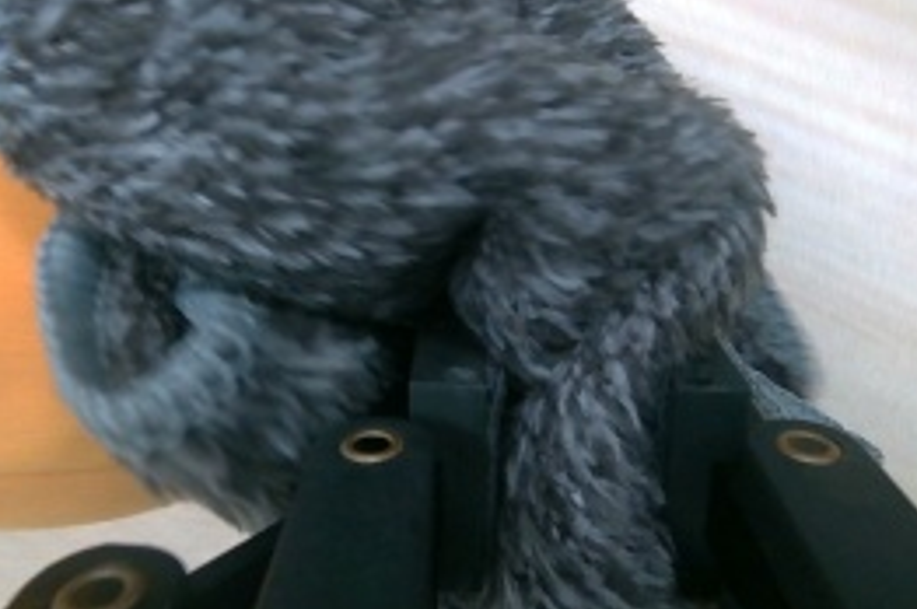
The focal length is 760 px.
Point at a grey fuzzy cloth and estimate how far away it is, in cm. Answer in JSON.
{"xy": [327, 89], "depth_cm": 7.4}
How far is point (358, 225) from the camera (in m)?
0.076
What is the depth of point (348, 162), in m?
0.074
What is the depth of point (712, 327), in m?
0.083
